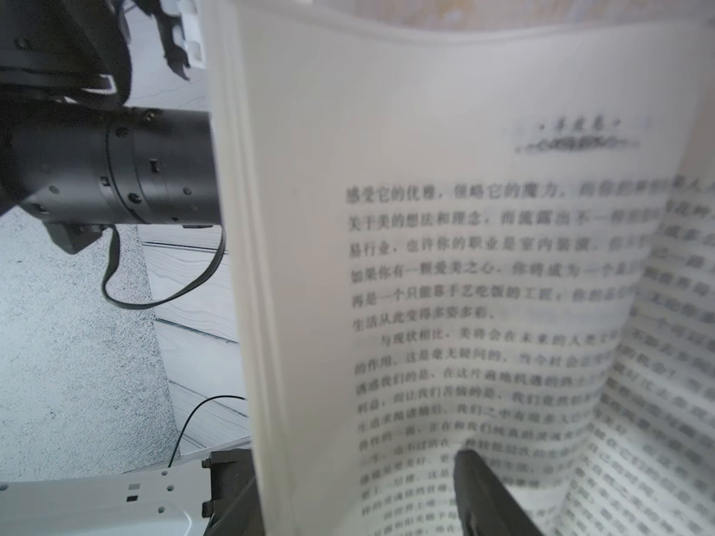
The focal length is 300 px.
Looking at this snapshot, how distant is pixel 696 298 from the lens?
70 mm

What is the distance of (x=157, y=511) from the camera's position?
28.2 centimetres

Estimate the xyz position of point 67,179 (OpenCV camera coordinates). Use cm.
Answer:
(-13.4, -3.8, 14.8)

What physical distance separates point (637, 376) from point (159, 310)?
0.63 m

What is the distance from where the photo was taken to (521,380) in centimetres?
9.4

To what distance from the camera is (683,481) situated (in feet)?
0.25

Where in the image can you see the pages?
(411, 278)

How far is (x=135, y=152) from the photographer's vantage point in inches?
5.70

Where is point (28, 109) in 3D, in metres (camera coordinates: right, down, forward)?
(-0.140, -0.063, 0.138)

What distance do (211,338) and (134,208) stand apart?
47.2 cm

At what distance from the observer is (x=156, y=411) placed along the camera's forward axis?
0.59 metres

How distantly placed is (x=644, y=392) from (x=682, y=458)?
1.7cm

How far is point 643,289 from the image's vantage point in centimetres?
7.9

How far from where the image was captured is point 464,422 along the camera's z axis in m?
0.11

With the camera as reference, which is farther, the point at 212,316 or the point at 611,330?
the point at 212,316

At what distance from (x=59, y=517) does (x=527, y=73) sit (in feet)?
1.34

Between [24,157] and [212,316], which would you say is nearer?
[24,157]

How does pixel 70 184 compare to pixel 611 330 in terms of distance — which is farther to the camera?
pixel 70 184
